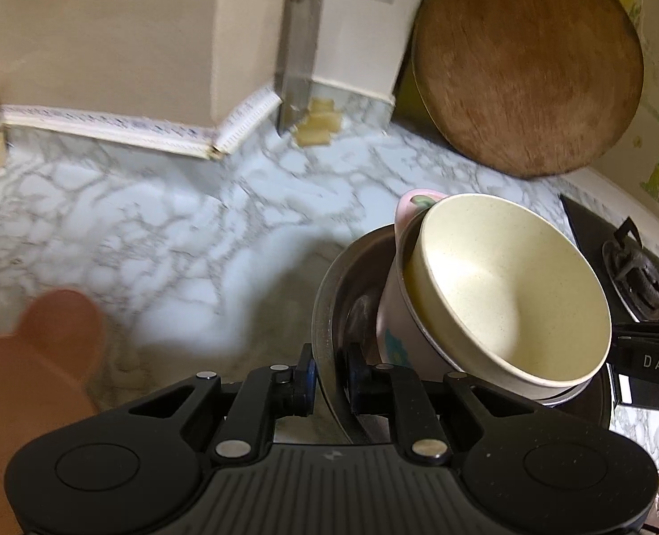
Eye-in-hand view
How far away does the cream bowl at (515, 294) sit from the point where this was shot?
=> 16.6 centimeters
The steel plate at (325, 303) is how far from the camera?
=> 13.6 centimeters
How far do you reckon the marble counter at (157, 223) is from the round wooden board at (528, 71)?
=> 49.5 centimeters
what depth is the round wooden board at (528, 71) at
=> 34.0 centimeters
The marble counter at (157, 223) closer than 60 centimeters to the lens? Answer yes or no.
=> yes
Of the point at (126, 369) and the point at (265, 445), is the latter farther from the camera? Answer yes or no.
=> no
If I'm looking through this camera, how far away is the point at (287, 47)?
=> 32.1 centimeters
Range to the point at (460, 522)?
=> 3.8 centimeters
